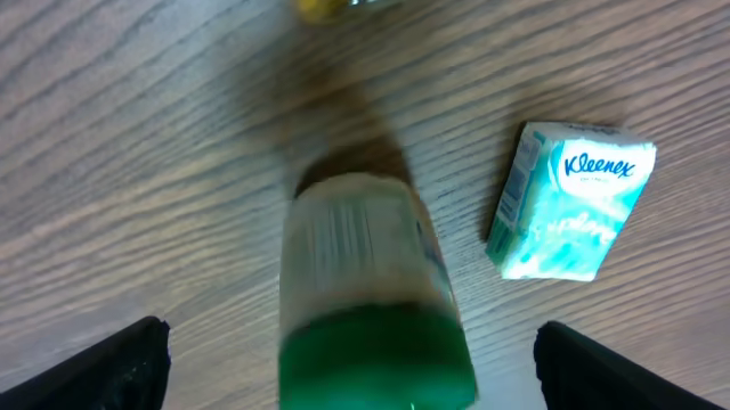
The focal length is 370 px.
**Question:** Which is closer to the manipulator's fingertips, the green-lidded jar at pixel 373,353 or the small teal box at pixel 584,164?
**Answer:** It would be the green-lidded jar.

